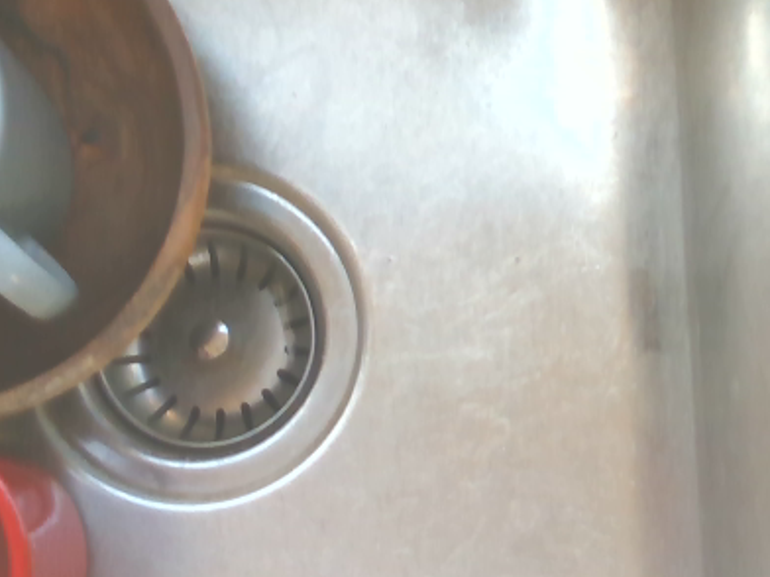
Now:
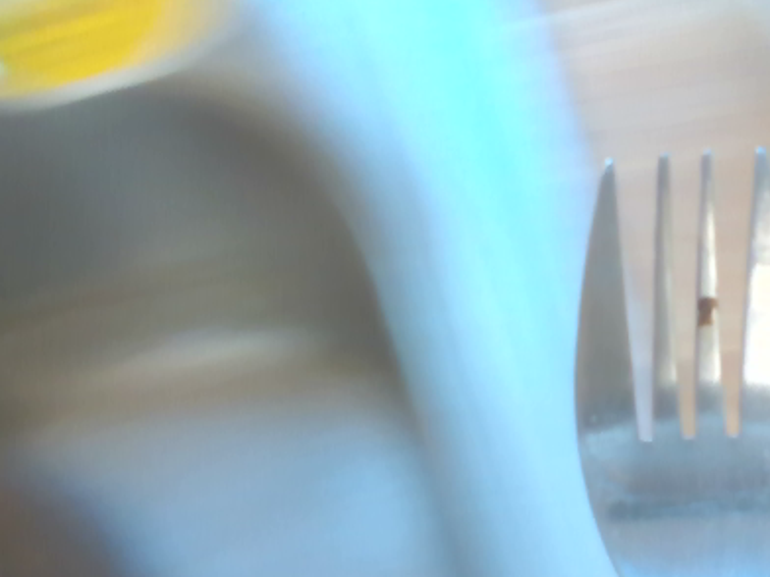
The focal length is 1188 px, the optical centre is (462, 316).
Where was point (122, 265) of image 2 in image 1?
out of view
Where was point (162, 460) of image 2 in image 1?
out of view
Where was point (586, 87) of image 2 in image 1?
out of view
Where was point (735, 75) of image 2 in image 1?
out of view
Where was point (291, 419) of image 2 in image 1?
out of view
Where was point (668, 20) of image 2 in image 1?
out of view
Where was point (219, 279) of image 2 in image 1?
out of view
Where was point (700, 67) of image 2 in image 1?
out of view
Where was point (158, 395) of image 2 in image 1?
out of view
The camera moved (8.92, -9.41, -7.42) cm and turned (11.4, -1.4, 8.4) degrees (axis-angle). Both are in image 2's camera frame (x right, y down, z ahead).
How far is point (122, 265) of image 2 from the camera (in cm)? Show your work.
In image 1: out of view, so can't triangulate
Depth ≈ 51.2 cm
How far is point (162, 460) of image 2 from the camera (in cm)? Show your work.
In image 1: out of view, so can't triangulate
Depth ≈ 51.6 cm
